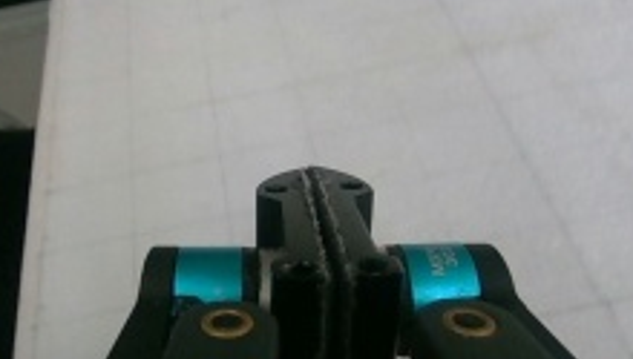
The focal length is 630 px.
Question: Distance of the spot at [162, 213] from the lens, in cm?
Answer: about 15.1 centimetres

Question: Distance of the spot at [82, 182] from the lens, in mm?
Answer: about 159 millimetres

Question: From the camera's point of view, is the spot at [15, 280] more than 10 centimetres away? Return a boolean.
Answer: true

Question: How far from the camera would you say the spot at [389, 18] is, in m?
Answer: about 0.187 metres

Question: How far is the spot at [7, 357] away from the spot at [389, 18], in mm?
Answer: about 178 millimetres

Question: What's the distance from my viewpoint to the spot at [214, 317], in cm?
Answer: about 7.0 centimetres

